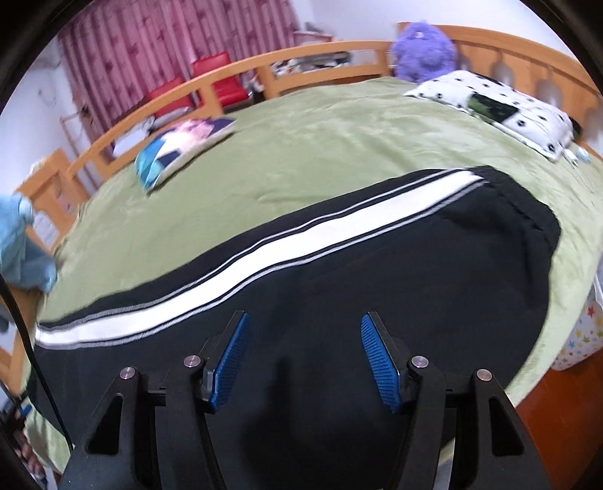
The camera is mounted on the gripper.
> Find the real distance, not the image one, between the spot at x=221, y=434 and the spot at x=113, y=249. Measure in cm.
48.9 cm
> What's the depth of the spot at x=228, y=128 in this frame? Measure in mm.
634 mm
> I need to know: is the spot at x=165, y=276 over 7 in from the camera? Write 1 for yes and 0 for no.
1
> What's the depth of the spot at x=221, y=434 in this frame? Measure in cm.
13.1 cm
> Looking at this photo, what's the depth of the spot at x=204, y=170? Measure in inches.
20.5 in
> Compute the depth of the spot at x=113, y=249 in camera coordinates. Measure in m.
0.400 m
